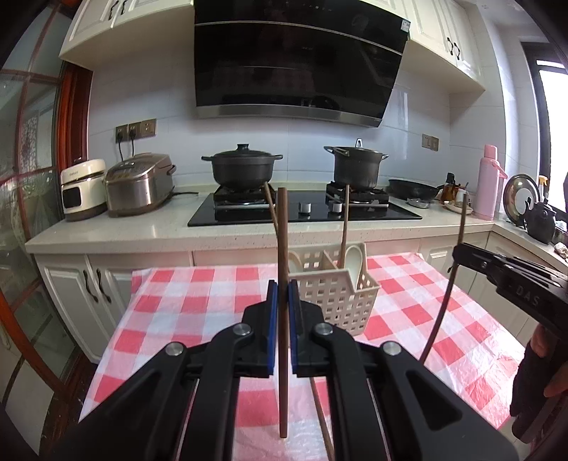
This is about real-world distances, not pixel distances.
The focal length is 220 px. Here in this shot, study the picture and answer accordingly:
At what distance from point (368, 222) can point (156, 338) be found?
0.623 metres

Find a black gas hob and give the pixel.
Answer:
(305, 213)

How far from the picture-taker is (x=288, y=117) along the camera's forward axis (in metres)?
0.978

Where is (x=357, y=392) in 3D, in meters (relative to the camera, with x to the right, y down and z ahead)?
(0.022, 0.046, 0.049)

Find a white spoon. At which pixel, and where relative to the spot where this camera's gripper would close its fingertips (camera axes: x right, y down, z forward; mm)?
(353, 257), offset (118, 6, 221)

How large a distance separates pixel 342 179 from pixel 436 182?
3.169 feet

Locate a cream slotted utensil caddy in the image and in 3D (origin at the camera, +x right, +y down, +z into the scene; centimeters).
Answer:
(334, 298), at (7.1, 9.1, 29.1)

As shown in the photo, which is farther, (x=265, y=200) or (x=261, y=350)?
(x=265, y=200)

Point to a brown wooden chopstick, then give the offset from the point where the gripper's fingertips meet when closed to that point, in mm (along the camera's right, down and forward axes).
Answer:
[283, 227], offset (1, -38, -5)

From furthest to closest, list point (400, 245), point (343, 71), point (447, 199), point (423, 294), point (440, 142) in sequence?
1. point (440, 142)
2. point (447, 199)
3. point (343, 71)
4. point (400, 245)
5. point (423, 294)

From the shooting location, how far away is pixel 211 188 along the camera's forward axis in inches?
40.15

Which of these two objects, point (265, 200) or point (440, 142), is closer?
point (265, 200)

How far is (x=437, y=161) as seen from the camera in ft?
3.914

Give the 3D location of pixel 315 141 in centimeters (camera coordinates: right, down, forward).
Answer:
(16.6, -47.0, 104.5)

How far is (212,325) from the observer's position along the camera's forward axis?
14.14 inches

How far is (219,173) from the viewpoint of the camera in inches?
28.01

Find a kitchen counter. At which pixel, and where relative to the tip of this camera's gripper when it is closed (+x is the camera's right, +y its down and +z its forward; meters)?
(142, 234), offset (-0.381, -0.032, 0.378)

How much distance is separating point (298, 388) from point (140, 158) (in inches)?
34.25

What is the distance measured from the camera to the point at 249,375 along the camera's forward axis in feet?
0.217

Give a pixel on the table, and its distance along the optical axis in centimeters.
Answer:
(199, 294), 44.2 centimeters

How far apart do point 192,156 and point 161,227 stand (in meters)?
0.557

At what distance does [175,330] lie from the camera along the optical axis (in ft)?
1.099

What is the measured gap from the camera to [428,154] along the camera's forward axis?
1166 millimetres
